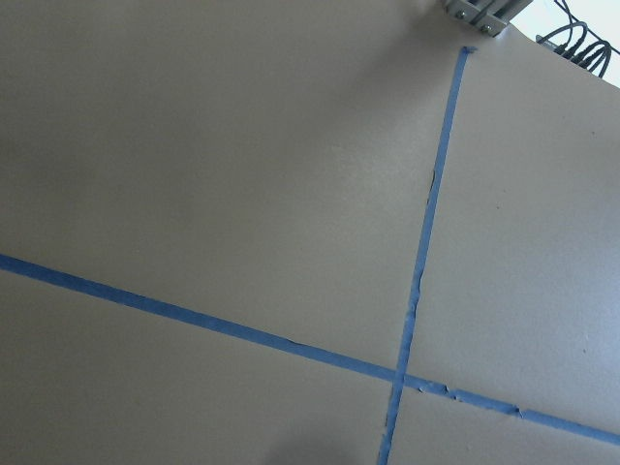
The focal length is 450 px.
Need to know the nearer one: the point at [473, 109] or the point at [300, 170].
the point at [300, 170]

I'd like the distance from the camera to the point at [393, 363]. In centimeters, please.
38.6 centimeters

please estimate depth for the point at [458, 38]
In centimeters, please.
47.7 centimeters

